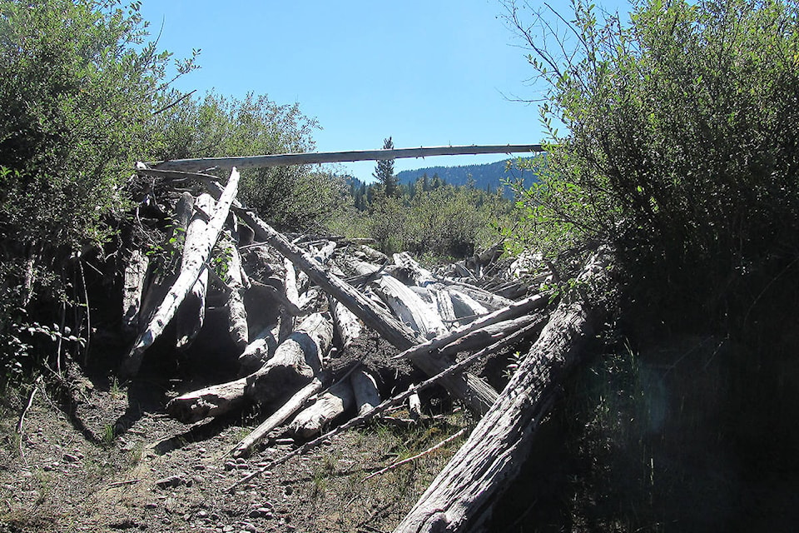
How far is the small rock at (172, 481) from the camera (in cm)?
378.9
